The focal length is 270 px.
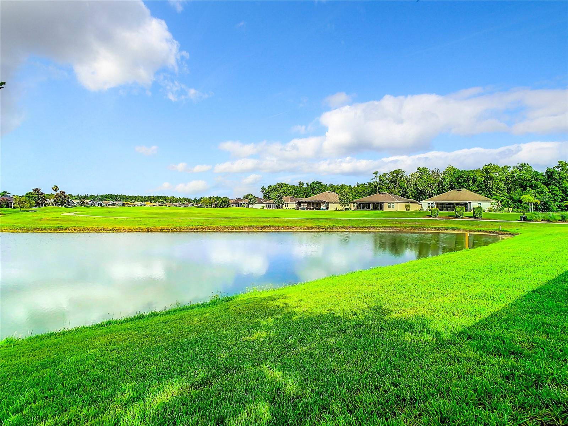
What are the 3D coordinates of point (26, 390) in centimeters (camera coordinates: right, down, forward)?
(-272, 187, 289)

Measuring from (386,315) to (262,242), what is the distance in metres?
19.0

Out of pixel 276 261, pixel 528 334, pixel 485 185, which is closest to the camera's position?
pixel 528 334

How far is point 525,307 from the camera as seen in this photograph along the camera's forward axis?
3.90 m

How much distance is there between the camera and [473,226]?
3172 cm

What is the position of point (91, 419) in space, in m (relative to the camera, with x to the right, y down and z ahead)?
(-1.64, 1.75, 2.33)

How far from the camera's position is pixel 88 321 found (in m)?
7.53

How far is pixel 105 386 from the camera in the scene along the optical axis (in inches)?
113

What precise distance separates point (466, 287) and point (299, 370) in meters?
4.46

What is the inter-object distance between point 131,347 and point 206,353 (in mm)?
1313

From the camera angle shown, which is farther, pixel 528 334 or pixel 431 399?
pixel 528 334

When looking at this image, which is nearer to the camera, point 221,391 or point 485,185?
point 221,391

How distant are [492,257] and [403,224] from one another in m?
27.2

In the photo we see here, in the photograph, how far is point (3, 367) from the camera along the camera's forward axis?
11.8ft

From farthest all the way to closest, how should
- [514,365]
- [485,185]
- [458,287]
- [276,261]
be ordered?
[485,185] → [276,261] → [458,287] → [514,365]

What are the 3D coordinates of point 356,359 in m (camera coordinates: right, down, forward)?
(0.80, 1.62, 3.03)

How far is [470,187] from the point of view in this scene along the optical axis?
6462 centimetres

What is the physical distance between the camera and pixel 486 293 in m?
4.94

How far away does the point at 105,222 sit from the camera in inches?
1399

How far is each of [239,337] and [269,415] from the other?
1.88m

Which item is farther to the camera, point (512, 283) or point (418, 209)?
point (418, 209)

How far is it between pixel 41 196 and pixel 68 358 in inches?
3999

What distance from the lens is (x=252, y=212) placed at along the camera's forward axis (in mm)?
59562
